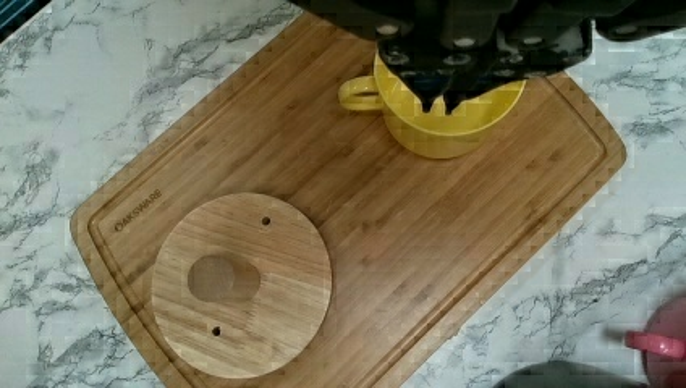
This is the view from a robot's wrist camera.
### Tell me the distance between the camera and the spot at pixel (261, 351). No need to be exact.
372 millimeters

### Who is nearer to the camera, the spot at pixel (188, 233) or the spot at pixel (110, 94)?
the spot at pixel (188, 233)

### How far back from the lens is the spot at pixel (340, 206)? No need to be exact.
417 millimeters

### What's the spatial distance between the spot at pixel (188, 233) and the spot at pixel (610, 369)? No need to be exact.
349 millimeters

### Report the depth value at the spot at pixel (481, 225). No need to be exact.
408 millimeters

